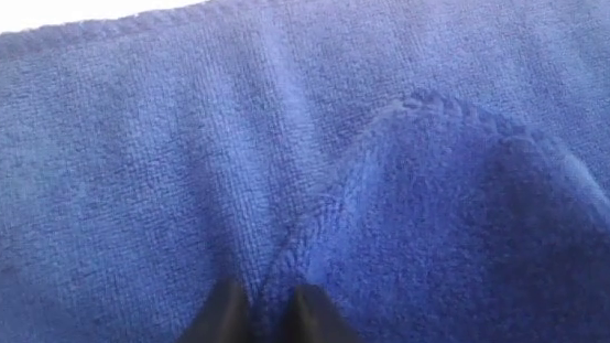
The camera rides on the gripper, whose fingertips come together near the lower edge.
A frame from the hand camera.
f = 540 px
(1) How far do the arm's fingertips sit from the blue towel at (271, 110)?
Solution: 0.053 metres from the fingertips.
